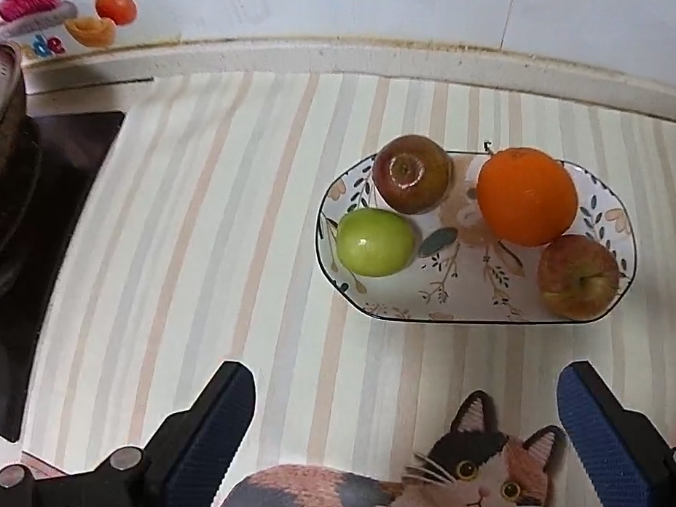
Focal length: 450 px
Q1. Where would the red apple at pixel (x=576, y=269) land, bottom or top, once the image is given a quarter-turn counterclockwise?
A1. Top

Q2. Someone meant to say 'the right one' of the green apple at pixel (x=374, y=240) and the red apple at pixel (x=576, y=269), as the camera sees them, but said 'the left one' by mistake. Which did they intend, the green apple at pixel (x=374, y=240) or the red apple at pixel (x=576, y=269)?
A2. The red apple

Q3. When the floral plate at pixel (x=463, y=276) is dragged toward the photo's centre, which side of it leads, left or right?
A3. Left

